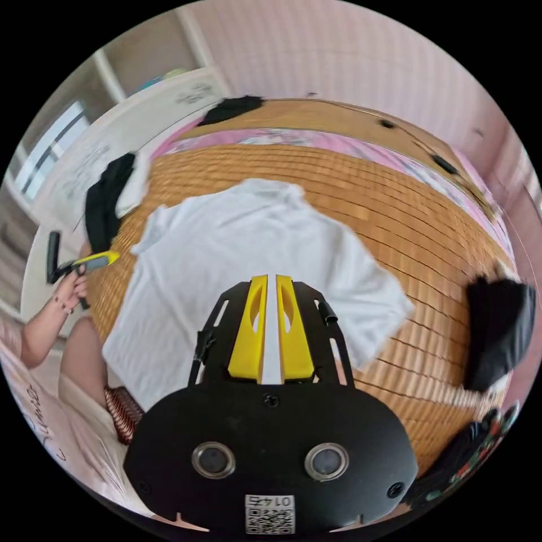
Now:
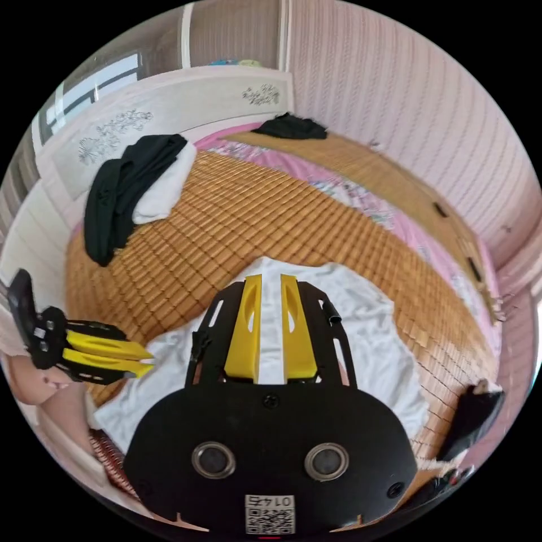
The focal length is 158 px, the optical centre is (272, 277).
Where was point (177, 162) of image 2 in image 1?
[135, 170]
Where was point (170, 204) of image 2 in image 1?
[140, 196]
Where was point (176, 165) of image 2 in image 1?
[135, 172]
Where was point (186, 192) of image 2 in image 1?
[151, 187]
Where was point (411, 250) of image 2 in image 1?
[338, 154]
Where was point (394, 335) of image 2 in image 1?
[314, 212]
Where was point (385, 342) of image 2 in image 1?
[303, 220]
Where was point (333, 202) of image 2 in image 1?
[256, 147]
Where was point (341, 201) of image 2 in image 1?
[263, 144]
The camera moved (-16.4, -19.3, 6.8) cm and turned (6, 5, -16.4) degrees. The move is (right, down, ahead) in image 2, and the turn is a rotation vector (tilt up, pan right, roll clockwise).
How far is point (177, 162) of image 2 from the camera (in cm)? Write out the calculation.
In image 1: (135, 170)
Lens distortion: too large to triangulate
Depth by eye ~ 33.6 cm
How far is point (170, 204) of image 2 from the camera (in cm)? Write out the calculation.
In image 1: (140, 196)
Lens distortion: too large to triangulate
Depth by eye ~ 35.3 cm
